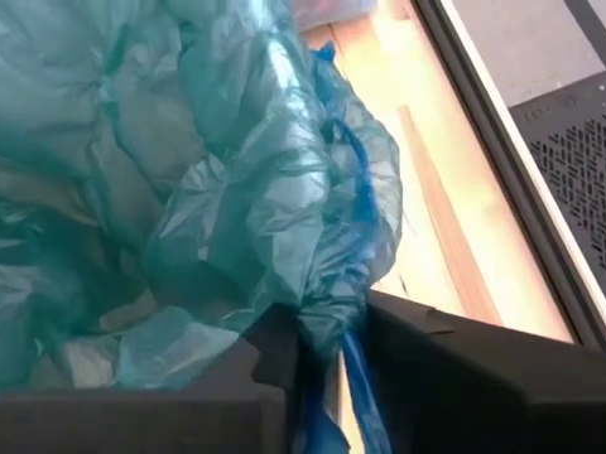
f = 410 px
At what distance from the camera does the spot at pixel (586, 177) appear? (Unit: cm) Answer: 62
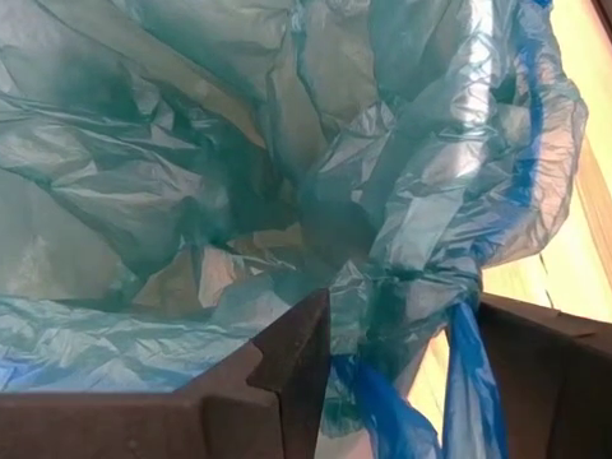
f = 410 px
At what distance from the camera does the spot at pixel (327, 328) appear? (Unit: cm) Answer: 9
